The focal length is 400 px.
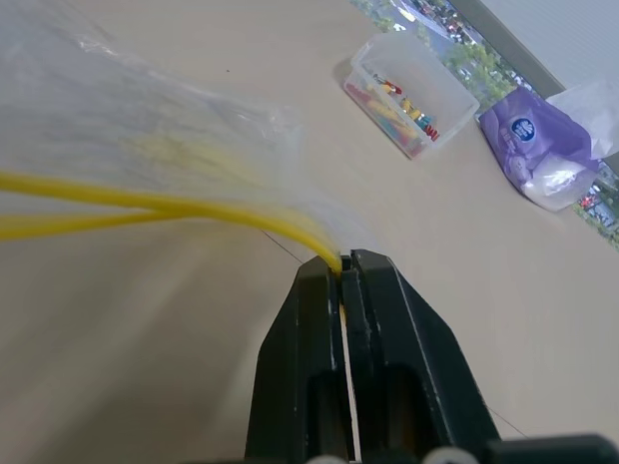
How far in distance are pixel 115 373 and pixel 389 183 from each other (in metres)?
0.205

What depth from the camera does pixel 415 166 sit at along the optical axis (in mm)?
309

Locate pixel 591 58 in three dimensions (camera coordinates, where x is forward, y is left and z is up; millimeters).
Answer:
(496, -352, 217)

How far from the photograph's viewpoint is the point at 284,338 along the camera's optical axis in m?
0.070

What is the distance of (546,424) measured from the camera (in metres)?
0.225

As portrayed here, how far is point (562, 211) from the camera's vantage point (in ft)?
1.428

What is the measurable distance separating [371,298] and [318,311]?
1.0cm

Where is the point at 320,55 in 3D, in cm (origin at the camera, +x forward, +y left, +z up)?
(31.8, -0.9, 14.2)

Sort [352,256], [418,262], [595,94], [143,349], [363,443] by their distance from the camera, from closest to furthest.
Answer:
[363,443]
[352,256]
[143,349]
[418,262]
[595,94]

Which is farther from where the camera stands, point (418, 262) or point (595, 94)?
point (595, 94)

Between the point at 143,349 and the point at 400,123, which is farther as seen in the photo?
the point at 400,123

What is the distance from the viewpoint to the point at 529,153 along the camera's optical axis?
15.21 inches

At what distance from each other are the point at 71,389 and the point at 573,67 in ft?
2.049

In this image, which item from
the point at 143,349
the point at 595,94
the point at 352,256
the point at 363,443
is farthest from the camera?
the point at 595,94

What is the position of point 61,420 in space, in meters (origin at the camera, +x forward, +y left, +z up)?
(0.108, 0.069, -0.053)

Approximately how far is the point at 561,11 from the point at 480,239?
0.384 metres

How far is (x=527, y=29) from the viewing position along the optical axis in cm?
51.8

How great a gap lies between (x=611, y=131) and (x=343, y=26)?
0.268 meters

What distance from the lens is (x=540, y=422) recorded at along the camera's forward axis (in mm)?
224

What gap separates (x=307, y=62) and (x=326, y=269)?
9.94 inches

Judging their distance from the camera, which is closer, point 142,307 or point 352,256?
point 352,256

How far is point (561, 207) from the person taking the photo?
39.8 cm

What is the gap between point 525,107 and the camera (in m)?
0.395
